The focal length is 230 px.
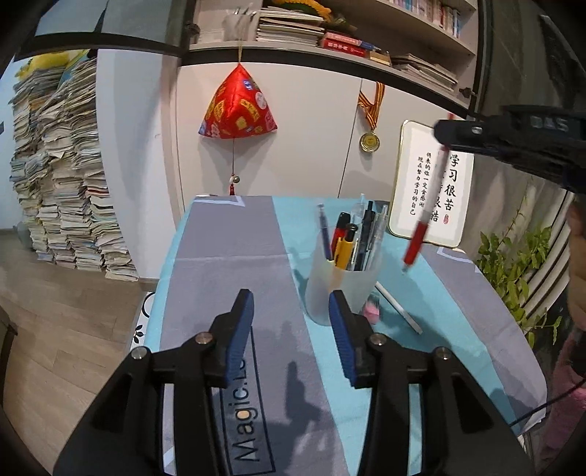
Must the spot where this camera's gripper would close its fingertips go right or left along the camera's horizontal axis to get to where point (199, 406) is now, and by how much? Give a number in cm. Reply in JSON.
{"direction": "left", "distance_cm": 2.4}

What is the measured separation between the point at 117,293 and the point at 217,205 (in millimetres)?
788

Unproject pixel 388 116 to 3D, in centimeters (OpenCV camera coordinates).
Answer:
(29.6, -38.7, 59.2)

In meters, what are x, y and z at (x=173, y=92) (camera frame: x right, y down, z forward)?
(-0.336, -0.406, 0.459)

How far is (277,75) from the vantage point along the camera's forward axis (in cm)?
48.7

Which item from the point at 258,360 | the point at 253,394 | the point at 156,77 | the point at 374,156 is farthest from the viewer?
the point at 374,156

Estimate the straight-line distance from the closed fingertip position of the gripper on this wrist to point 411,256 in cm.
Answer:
10.7

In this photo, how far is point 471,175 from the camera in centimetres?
37.4

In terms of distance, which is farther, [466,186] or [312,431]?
[466,186]

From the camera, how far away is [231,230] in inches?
14.56

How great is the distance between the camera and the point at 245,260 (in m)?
0.32

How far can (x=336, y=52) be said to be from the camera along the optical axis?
47.0cm

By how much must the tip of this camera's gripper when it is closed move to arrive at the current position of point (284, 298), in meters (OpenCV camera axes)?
(-0.012, 0.040, 0.144)

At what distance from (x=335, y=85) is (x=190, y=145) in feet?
1.48

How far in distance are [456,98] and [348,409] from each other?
993 mm

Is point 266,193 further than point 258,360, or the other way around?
point 266,193

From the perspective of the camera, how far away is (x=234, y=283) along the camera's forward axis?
0.930 feet

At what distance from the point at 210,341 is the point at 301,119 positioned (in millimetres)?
632

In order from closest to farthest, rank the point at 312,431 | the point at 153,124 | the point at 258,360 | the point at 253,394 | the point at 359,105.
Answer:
1. the point at 312,431
2. the point at 253,394
3. the point at 258,360
4. the point at 153,124
5. the point at 359,105

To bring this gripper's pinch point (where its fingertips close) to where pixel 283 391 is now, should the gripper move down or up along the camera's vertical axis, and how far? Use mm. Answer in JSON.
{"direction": "down", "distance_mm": 112}

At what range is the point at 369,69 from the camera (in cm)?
50.9

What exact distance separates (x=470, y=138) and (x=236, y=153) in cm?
61.2

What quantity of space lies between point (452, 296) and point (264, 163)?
0.59 meters

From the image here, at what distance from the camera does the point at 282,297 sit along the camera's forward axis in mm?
276

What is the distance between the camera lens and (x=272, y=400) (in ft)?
0.56

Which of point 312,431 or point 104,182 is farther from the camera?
point 104,182

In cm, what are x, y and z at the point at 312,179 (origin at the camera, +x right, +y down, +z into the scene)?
(5.7, -19.1, 70.1)
